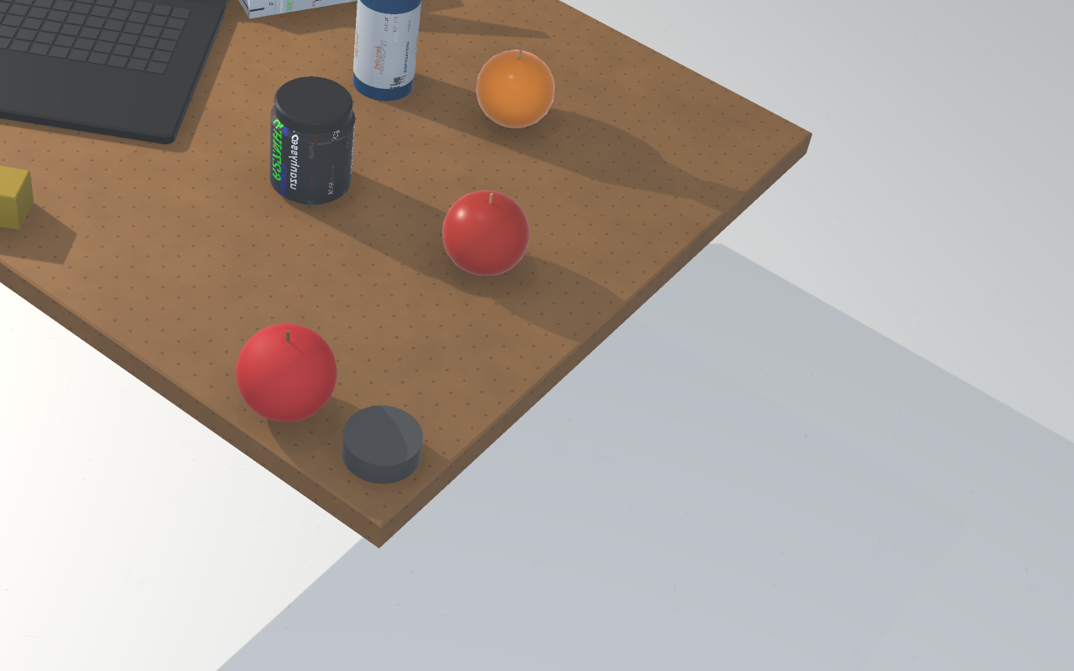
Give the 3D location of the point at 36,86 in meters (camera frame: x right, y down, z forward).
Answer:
(-0.472, -0.235, 1.546)

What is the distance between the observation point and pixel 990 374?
250.7 centimetres

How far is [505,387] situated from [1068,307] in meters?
1.55

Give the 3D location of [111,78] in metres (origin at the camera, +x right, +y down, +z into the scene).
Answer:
(-0.408, -0.246, 1.570)

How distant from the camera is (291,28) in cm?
168.4

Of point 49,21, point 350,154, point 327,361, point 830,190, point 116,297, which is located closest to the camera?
point 327,361

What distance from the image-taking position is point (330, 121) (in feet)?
4.70

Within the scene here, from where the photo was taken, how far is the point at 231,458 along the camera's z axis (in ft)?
7.22

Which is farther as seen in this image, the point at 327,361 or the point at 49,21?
the point at 49,21

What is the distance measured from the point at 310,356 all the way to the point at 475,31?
1.880ft

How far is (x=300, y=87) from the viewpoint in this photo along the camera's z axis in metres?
1.46

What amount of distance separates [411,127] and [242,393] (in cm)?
41.5

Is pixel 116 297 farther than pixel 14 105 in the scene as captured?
No

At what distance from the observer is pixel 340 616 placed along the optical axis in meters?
2.05

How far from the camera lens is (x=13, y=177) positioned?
1.42 meters

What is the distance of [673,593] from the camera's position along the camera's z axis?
84.18 inches

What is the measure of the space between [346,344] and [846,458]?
115.1 cm

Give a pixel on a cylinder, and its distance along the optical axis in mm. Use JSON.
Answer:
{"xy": [382, 444], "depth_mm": 1278}
